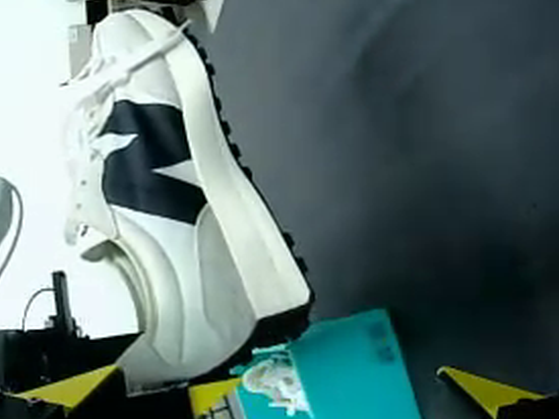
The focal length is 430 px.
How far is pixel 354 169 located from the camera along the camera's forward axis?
1.739 feet

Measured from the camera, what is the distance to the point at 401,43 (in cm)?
40.4

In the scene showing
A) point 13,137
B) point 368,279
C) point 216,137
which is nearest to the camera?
point 216,137

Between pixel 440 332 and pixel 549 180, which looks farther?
pixel 440 332

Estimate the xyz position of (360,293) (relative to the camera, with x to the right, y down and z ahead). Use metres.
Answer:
(0.111, 0.115, 0.573)

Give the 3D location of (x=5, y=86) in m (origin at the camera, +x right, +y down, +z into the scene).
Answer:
(-2.506, -1.130, 3.235)

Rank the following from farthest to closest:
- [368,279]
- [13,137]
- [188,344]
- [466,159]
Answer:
1. [13,137]
2. [368,279]
3. [466,159]
4. [188,344]

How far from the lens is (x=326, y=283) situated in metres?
0.66

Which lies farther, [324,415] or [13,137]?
[13,137]

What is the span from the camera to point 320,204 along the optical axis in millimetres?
629

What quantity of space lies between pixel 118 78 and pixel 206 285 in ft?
0.49

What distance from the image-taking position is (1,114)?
123.97 inches

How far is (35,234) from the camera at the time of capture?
2987 millimetres

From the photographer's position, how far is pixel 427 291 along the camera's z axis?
1.463ft

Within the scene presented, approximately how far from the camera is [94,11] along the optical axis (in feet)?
10.95

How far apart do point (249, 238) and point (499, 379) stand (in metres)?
0.30

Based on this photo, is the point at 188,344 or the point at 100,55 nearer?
the point at 188,344

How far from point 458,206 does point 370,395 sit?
0.25 meters

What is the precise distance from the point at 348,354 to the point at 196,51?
37.5 cm

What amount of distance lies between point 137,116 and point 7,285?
129.24 inches

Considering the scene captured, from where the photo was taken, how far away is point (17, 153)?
3.12 m

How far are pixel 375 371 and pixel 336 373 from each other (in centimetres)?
5.3

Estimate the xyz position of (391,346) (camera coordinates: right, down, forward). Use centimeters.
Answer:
(13.9, 17.0, 50.3)
